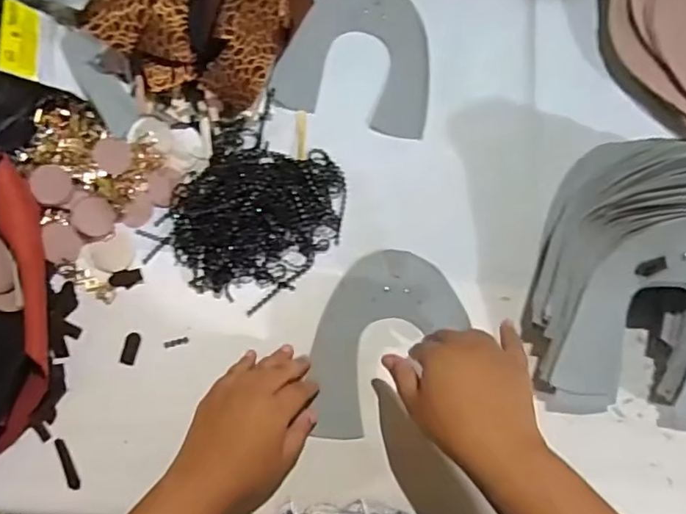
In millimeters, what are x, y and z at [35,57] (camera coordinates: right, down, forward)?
(-264, -170, 450)

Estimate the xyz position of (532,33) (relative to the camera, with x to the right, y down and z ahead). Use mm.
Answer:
(181, -221, 603)

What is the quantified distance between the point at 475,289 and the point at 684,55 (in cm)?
28.2

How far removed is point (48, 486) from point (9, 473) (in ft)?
0.107

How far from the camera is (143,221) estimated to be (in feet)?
1.595

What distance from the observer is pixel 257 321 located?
475mm

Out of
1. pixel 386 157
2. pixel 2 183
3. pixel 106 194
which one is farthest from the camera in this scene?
pixel 386 157

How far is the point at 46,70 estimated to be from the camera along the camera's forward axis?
1.484 feet

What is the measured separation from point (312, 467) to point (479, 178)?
305 mm

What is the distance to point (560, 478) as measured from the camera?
0.352 meters

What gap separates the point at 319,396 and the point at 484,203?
0.776 feet

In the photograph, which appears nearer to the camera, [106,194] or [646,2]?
[106,194]

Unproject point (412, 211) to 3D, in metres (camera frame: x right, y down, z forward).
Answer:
(0.059, -0.041, 0.531)

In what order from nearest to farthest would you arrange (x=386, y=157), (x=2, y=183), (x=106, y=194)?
(x=2, y=183) < (x=106, y=194) < (x=386, y=157)

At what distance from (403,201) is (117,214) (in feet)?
0.858

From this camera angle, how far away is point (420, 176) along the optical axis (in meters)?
0.543

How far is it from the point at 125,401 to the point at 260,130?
27.7 cm

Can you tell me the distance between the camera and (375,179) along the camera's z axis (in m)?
0.533

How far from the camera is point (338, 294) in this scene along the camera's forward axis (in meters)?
0.493

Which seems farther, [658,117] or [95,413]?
[658,117]

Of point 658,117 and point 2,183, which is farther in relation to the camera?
point 658,117

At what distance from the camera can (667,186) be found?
451 millimetres

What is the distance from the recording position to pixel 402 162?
1.784 feet
